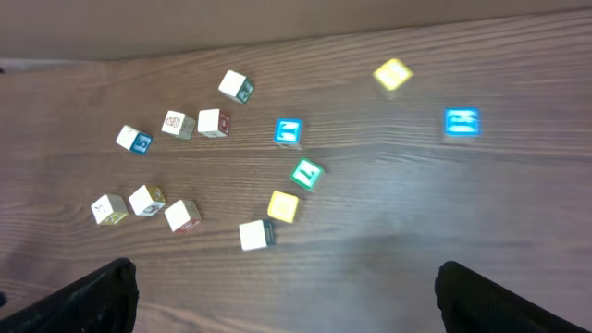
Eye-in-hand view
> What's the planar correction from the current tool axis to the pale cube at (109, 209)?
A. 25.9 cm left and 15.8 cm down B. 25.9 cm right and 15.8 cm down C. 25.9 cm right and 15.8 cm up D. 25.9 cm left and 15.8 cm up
A.
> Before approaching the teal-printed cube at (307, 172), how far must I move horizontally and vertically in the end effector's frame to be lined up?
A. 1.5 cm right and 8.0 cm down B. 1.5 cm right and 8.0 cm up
A.
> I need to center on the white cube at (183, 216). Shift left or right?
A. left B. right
A.
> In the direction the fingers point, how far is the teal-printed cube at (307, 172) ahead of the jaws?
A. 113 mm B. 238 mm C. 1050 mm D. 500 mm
B.
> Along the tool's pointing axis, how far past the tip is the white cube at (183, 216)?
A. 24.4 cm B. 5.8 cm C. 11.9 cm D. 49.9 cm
A.
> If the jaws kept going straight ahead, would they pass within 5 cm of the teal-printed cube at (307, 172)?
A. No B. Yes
A.
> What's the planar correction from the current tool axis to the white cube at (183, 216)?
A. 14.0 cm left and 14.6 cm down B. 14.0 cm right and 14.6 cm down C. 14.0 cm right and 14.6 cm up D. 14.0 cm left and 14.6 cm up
A.
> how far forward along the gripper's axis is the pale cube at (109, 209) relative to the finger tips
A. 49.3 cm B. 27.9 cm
B.
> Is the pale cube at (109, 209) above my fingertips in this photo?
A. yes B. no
A.
